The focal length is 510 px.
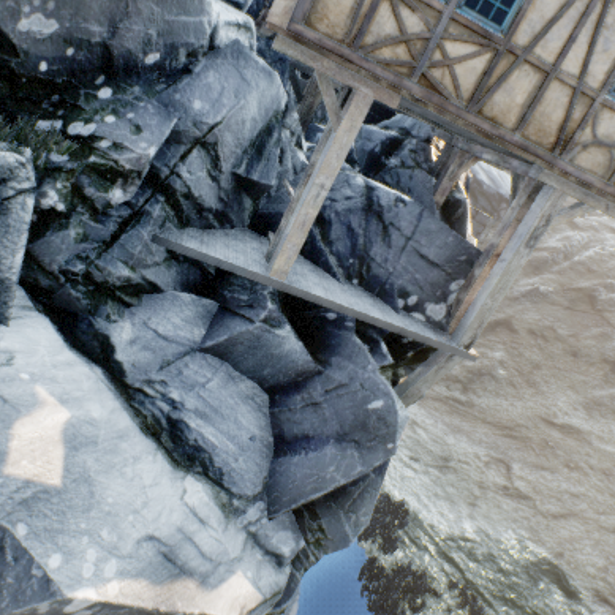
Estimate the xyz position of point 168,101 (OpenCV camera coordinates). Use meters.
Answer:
(-1.77, -2.62, 6.06)

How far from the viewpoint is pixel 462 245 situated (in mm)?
8825

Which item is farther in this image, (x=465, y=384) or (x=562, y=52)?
(x=465, y=384)

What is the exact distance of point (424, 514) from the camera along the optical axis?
51.9 ft

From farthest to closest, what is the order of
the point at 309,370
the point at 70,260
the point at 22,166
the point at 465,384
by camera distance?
1. the point at 465,384
2. the point at 309,370
3. the point at 70,260
4. the point at 22,166

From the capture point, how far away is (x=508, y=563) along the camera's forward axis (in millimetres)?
15074

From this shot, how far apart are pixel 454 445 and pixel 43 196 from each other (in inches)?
670

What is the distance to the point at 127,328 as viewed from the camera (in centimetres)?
688

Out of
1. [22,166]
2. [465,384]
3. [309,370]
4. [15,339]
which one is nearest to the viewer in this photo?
[22,166]

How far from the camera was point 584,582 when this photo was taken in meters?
15.2

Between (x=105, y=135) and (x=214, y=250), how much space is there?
7.18 ft

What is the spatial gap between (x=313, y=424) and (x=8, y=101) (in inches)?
229

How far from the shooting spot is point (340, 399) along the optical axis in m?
7.88

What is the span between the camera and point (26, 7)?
14.6 ft

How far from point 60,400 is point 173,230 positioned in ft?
9.27

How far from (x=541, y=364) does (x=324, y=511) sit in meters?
19.3

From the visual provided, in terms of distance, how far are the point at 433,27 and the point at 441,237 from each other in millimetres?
3800

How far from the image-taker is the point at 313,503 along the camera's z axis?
8.08 meters

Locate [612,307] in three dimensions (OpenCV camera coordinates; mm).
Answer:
(15990, -194, 27430)

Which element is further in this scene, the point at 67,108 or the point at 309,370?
the point at 309,370

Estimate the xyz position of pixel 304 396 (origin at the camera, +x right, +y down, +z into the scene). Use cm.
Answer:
(-7, 129, 797)

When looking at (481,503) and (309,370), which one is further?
(481,503)

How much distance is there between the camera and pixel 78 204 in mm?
5815
